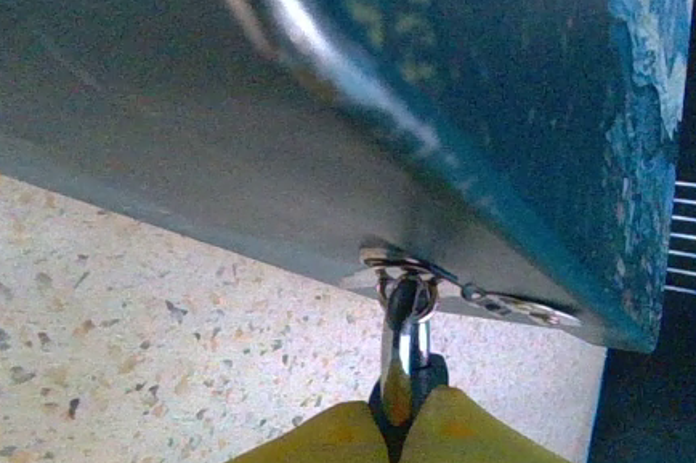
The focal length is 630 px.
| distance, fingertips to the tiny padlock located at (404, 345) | 16 mm |
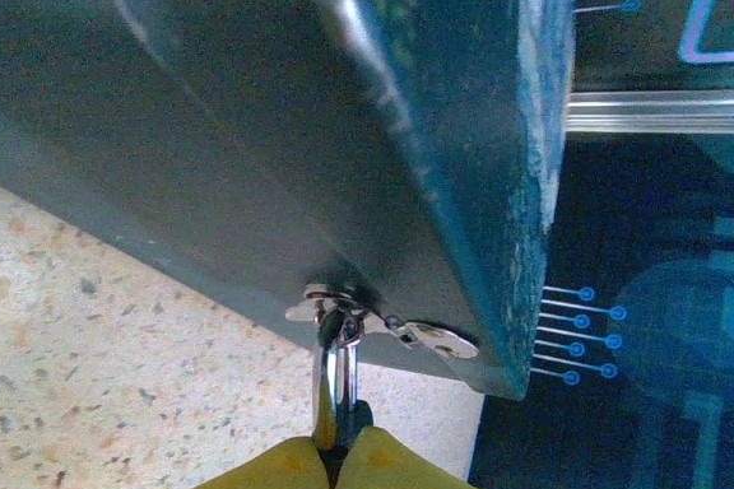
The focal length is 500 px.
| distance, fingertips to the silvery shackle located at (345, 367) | 20 mm |
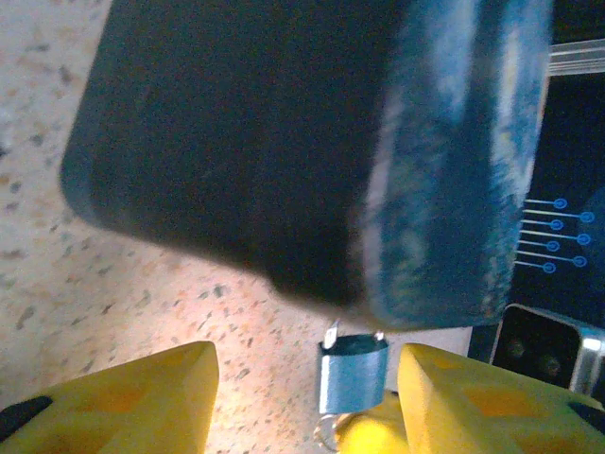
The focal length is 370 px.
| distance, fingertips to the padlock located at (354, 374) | 37 mm |
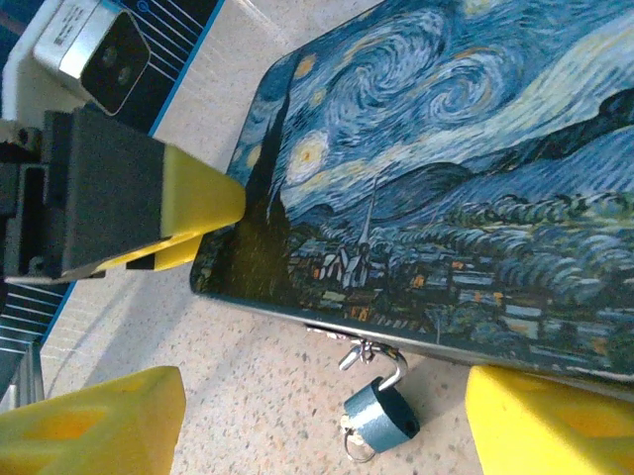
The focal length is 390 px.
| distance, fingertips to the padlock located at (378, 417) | 65 mm |
